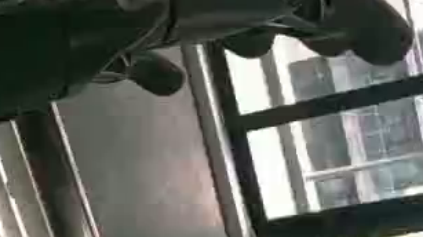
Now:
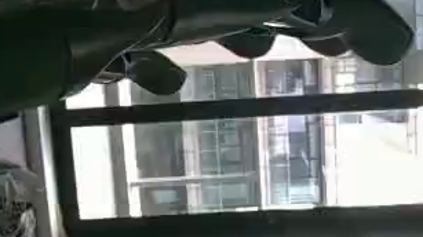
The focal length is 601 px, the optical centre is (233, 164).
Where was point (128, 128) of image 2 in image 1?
[296, 123]
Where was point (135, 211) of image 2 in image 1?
[315, 205]
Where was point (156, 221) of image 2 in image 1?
[341, 212]
